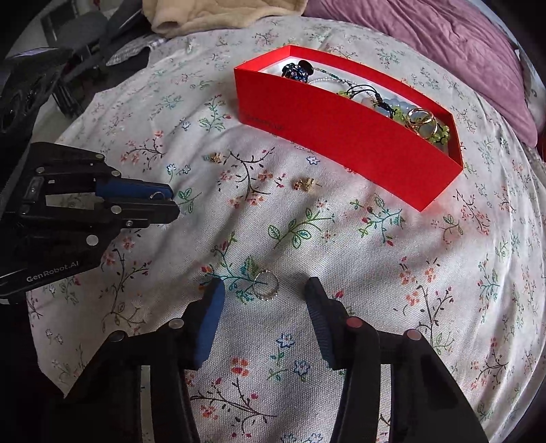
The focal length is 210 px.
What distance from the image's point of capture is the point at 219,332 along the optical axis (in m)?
0.103

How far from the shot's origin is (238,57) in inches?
9.62

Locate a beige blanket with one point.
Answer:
(218, 14)

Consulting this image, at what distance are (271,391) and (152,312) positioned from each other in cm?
8.1

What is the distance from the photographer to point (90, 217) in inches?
3.31

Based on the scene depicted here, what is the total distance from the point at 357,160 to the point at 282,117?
0.217 feet

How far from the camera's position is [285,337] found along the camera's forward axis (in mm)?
103

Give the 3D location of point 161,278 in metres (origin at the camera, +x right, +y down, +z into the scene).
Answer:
(-0.065, 0.030, 0.115)

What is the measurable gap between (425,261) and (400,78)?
29.2 cm

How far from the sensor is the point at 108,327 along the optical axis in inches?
3.83

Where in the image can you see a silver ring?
[267,290]

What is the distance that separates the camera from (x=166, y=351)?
0.061 metres

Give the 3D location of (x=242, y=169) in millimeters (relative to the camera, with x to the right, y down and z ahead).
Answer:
(-18, -45, 150)

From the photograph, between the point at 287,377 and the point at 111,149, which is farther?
the point at 111,149

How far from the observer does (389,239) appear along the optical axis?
122mm

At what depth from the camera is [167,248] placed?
0.125 meters

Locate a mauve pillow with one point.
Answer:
(443, 43)

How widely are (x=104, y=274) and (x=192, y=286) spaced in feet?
0.238

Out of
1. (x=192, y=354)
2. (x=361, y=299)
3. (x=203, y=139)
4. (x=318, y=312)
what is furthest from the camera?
(x=203, y=139)
